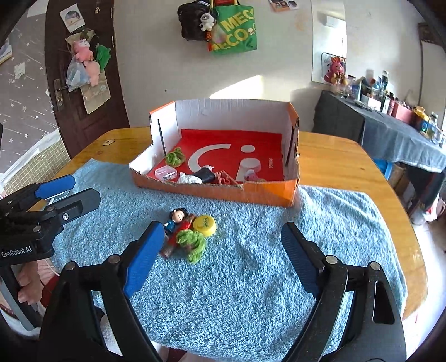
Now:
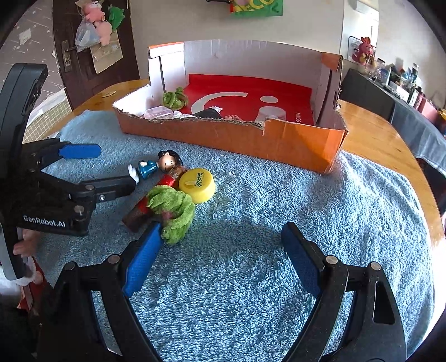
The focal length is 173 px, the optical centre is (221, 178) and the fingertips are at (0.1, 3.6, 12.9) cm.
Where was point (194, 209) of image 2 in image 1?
[205, 241]
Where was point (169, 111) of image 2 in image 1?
[173, 171]
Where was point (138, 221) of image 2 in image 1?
[170, 252]
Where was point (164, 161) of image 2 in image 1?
[177, 214]
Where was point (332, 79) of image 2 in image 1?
[293, 133]
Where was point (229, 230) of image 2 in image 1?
[228, 251]
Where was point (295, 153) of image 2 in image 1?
[266, 197]
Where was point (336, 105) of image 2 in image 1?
[296, 155]
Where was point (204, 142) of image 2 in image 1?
[203, 194]
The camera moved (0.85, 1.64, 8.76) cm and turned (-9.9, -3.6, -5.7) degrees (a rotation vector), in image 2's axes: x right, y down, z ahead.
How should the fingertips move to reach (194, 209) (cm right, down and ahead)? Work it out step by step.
Match in image 1: (205, 241)
Lens distortion: small
With the camera's turn undone = (205, 241) rotated by (9.9, 3.6, 5.7) degrees = (212, 207)
Shift in x = 212 - 194 = 18 px
Pixels from centre = 212 - 221 = -9 px
Depth = (focal length * move right - pixels from centre * move ahead) / shift = (173 * 0.85 - (-9) * 8.76) / 18 = (147.05 - (-78.84)) / 18 = 225.89 / 18 = 12.5 cm
Right of the camera = (x - centre x) * depth / focal length = (194 - 221) * 12.5 / 173 = -2.0 cm
Down from the camera = (y - centre y) * depth / focal length = (209 - 178) * 12.5 / 173 = 2.2 cm
Offset = (right, down, depth) - fingertips = (-2.0, 2.2, 12.5) - (0.1, 3.6, 12.9) = (-2.1, -1.4, -0.4) cm
Between the fingers? maybe
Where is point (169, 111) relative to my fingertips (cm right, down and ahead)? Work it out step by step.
Match in image 1: (173, 171)
Lens distortion: too large to triangulate
Depth ≈ 21.1 cm
Right of the camera ≈ -6.9 cm
Down from the camera ≈ -8.9 cm
Offset = (right, down, depth) - fingertips = (-6.9, -8.9, 21.1) - (0.1, 3.6, 12.9) = (-7.0, -12.5, 8.2) cm
Between the fingers? no
